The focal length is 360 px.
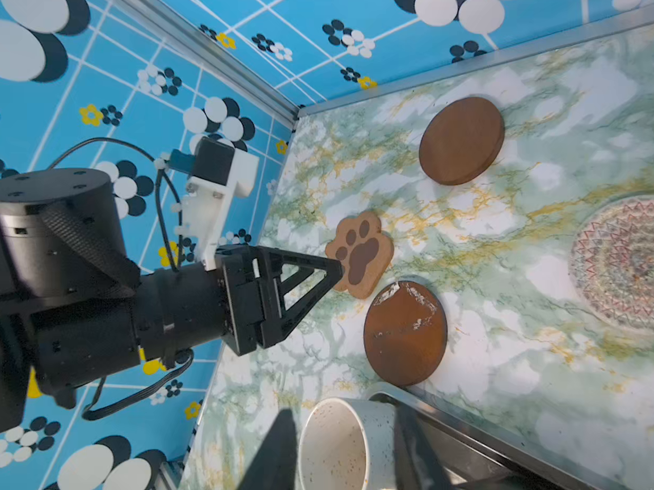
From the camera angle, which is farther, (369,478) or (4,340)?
(369,478)

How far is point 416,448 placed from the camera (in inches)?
3.05

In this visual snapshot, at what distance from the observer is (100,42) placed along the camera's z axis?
0.59 meters

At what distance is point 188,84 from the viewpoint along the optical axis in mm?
684

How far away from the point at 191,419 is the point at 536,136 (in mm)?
780

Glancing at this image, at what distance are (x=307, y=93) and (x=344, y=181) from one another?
265 millimetres

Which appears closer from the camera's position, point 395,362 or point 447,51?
point 395,362

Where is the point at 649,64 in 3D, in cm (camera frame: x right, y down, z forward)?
(30.1, -15.9, 30.8)

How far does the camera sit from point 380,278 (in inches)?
18.44

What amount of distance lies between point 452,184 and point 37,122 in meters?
0.62

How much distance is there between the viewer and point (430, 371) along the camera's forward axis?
0.38 meters

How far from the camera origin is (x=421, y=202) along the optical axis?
1.490 ft

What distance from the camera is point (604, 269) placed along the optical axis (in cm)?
28.9

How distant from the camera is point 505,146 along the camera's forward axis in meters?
0.39

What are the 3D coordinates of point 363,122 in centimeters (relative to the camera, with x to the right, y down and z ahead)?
(6.6, -19.7, 58.9)

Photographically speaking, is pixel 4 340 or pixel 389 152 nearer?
pixel 4 340

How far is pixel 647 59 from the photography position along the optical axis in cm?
31.0

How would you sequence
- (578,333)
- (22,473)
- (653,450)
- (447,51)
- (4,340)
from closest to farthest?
(4,340)
(653,450)
(578,333)
(447,51)
(22,473)

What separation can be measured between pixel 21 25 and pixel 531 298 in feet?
2.47

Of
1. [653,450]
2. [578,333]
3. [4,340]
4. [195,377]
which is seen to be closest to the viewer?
[4,340]

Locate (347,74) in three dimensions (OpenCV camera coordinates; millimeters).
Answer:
(39, -295, 630)

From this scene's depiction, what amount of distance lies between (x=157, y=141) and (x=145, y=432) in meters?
0.52

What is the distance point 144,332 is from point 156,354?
1.9 cm
